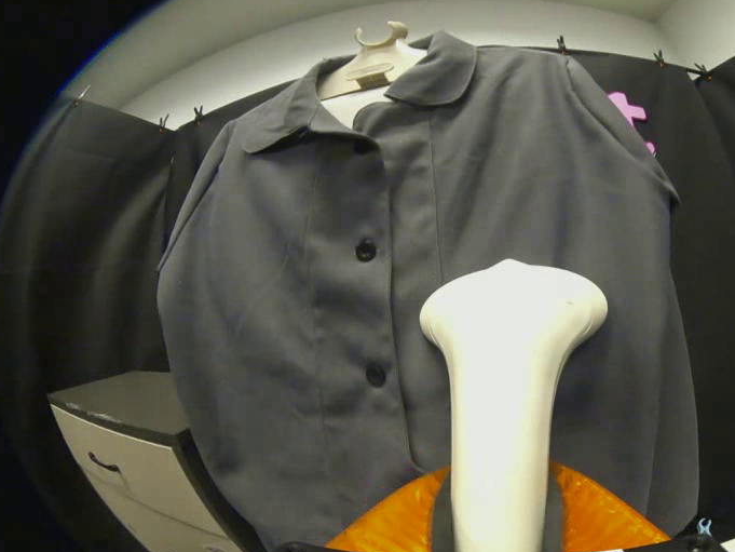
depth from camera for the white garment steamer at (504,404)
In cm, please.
Close to 10.8cm.
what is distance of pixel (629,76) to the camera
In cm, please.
It's about 72.7cm away.
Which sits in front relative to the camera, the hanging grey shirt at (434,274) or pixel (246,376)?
I'd say the hanging grey shirt at (434,274).
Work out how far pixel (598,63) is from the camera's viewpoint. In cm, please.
Close to 76.1cm.
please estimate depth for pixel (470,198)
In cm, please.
23.1cm, roughly.
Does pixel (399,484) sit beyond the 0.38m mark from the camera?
no
